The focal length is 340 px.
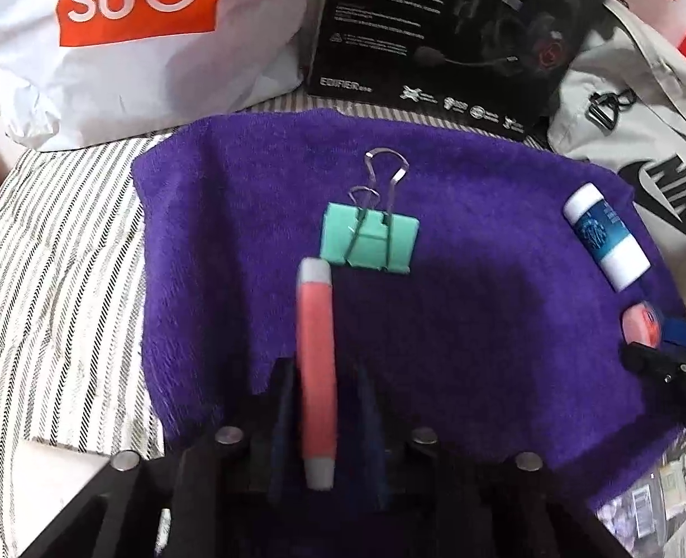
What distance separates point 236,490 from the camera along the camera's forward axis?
0.061 meters

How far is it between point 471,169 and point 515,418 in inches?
5.83

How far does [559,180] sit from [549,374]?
0.153 metres

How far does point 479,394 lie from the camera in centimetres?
13.6

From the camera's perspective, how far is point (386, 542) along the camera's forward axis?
0.097 metres

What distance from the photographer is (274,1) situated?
14.6cm

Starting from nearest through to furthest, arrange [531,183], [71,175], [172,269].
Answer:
[172,269]
[71,175]
[531,183]

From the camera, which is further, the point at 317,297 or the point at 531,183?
the point at 531,183

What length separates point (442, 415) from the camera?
0.128 metres

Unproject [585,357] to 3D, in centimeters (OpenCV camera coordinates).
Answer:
(14.2, 4.5, 15.9)

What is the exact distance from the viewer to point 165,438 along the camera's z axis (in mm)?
78

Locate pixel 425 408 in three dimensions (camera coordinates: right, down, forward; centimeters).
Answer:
(3.4, 5.2, 12.9)

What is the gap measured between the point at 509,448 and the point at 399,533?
0.202ft

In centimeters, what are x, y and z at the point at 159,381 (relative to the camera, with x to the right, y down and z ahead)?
(-5.2, 2.9, 8.5)

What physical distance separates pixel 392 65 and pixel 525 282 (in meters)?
0.180

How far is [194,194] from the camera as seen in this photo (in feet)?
0.419

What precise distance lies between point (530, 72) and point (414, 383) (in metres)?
0.263

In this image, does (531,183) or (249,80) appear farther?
(531,183)

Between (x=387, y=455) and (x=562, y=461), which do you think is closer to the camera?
(x=387, y=455)

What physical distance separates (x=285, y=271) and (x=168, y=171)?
0.229 feet

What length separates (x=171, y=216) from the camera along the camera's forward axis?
0.118 m

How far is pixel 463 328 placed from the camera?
15.2cm

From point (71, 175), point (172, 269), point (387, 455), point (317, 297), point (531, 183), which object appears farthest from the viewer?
point (531, 183)
